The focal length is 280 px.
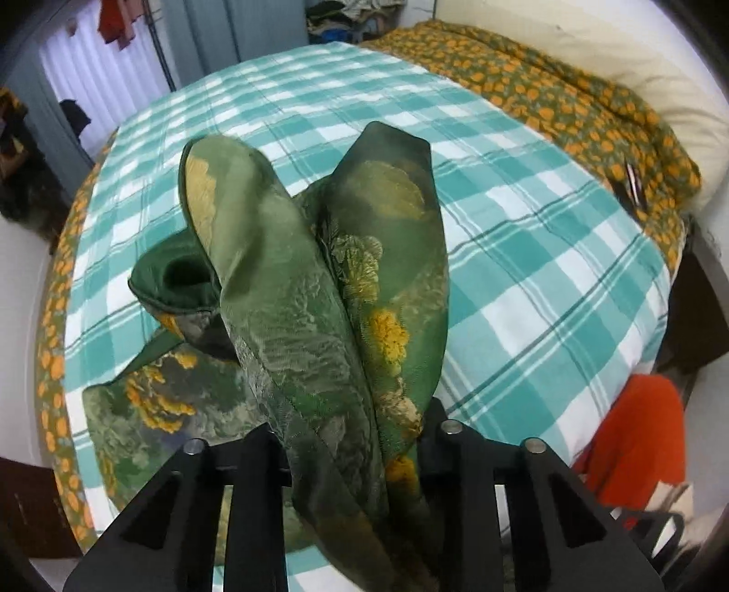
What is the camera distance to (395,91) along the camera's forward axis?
64.7cm

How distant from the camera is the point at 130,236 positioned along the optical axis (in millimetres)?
423

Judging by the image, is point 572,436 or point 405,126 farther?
point 405,126

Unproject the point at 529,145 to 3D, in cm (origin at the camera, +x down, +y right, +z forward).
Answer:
(-38.7, 41.8, 52.4)

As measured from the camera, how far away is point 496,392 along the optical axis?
279mm

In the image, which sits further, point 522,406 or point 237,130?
point 237,130

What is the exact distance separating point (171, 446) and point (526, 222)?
1.968 feet

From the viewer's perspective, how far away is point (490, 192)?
1.437ft

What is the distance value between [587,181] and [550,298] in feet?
1.403

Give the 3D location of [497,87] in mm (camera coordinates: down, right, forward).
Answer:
(-678, 433, 616)

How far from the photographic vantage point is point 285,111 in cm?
60.0

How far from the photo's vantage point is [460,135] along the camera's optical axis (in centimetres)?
53.7

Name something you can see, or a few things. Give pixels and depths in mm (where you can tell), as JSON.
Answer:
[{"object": "checked bed", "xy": [524, 237], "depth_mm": 386}, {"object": "green garment", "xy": [319, 283]}]

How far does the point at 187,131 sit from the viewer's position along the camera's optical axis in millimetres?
603

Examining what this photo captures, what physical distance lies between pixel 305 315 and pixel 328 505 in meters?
0.056

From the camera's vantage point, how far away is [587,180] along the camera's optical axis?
473 millimetres

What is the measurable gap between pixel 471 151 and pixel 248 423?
2.035 ft

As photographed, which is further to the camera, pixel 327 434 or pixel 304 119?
pixel 304 119
